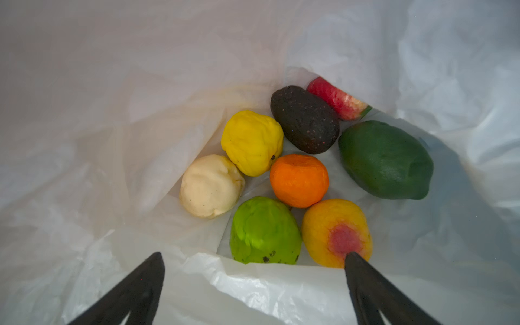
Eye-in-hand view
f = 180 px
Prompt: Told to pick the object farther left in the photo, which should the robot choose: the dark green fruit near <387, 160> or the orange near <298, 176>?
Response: The orange.

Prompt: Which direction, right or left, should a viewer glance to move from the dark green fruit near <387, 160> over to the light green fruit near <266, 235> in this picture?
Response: Left.

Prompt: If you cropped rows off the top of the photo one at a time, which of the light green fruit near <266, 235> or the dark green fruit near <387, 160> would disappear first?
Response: The dark green fruit.

